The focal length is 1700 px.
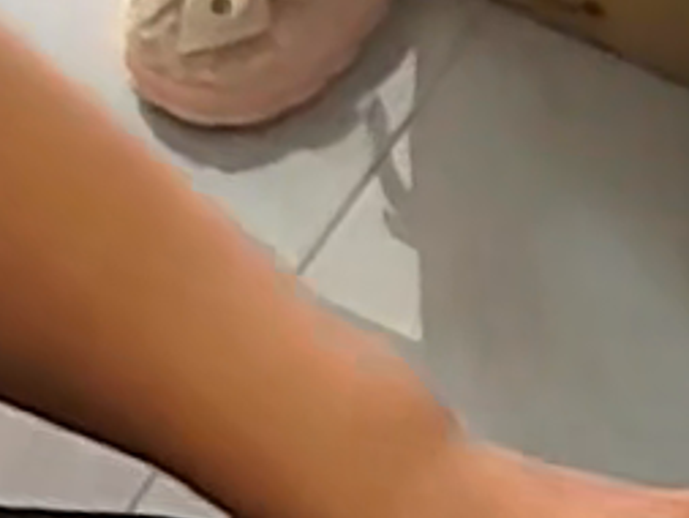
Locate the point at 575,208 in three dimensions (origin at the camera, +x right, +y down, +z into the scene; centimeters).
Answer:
(12.5, -2.7, 91.0)

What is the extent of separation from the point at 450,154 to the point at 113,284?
0.562 meters

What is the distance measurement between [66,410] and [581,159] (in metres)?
0.556

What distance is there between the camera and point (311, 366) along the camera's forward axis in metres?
0.386

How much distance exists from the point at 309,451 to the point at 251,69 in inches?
23.00

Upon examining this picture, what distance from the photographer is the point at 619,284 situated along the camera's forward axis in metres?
0.878

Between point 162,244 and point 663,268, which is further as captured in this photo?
point 663,268

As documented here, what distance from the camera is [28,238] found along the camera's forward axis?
1.310ft

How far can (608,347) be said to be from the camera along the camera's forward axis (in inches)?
34.61

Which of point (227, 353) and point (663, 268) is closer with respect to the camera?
point (227, 353)

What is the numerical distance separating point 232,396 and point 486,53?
610 mm

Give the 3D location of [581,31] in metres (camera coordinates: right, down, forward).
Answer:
(0.137, -0.132, 0.977)

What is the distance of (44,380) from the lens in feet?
1.381

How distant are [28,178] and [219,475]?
82 mm

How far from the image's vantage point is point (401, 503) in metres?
0.382

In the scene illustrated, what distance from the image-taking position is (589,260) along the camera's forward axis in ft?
2.885

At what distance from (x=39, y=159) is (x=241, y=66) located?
1.852 feet

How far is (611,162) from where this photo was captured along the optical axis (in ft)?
3.067

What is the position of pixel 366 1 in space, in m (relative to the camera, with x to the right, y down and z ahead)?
(0.013, -0.142, 0.944)

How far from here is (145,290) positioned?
0.395 m
